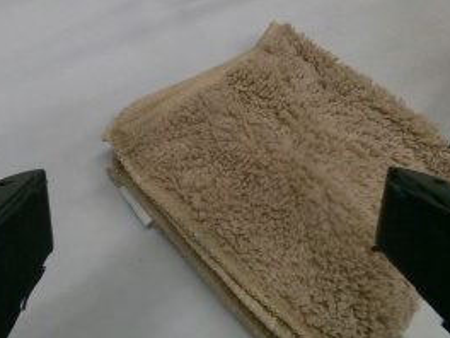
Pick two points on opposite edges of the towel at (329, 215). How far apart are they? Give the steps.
Actual size ≈ 13.0 cm
Edges: (197, 75), (415, 306)
Size in the image = sqrt((415 - 197)^2 + (306 - 75)^2) = 318 px
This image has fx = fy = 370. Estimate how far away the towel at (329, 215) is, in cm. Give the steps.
Depth = focal length * actual size / size in the image = 370 * 13.0 / 318 = 15.1 cm
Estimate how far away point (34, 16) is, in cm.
20.8
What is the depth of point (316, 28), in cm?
22.8
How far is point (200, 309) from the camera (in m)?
0.133
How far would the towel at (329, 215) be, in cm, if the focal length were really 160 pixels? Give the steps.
Depth = focal length * actual size / size in the image = 160 * 13.0 / 318 = 6.5 cm
